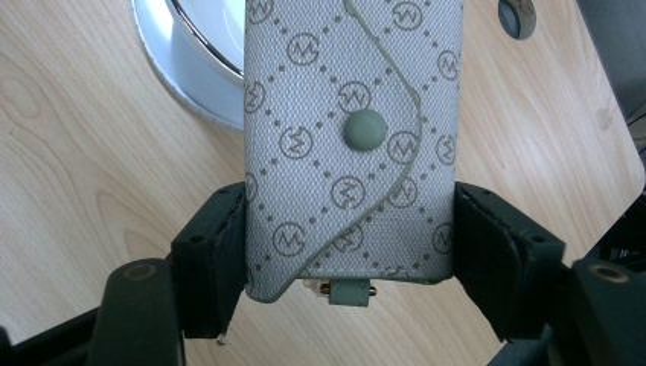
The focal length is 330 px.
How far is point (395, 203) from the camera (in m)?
0.085
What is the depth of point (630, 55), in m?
1.341
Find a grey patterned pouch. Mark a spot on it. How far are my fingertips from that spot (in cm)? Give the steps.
Where the fingertips would meet: at (348, 202), depth ~ 11.2 cm
Grey patterned pouch: at (348, 58), depth ~ 8.2 cm
Ahead = object depth - fingertip depth = 8.2 - 11.2 = -3.0 cm
Right of the fingertips ~ -0.2 cm
Down from the fingertips ~ -3.7 cm
Total distance = sqrt(ahead**2 + right**2 + down**2) = sqrt((-3.0)**2 + (-0.2)**2 + (-3.7)**2) = 4.8 cm
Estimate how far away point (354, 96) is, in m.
0.083
